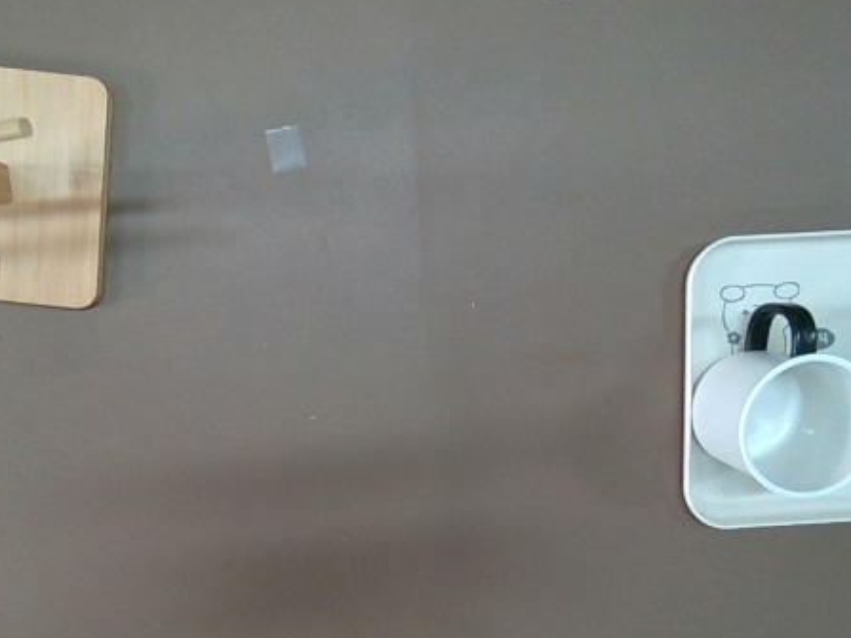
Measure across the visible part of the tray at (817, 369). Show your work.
True span ≈ 22.0 cm
Endpoints: (817, 233), (817, 522)
Apparent span = 522 − 233 = 289 px
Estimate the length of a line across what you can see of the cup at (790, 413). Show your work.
True span ≈ 9.3 cm
Endpoints: (744, 471), (836, 357)
Apparent span = √((836 − 744)² + (471 − 357)²) = 146 px
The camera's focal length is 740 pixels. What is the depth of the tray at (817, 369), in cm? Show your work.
Depth = focal length × true span ÷ apparent span = 740 × 22.0 ÷ 289 = 56.3 cm
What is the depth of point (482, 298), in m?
0.54
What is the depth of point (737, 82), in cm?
52.0
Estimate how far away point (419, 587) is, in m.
0.57
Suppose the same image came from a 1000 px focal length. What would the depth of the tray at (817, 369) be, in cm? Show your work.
Depth = focal length × true span ÷ apparent span = 1000 × 22.0 ÷ 289 = 76.1 cm
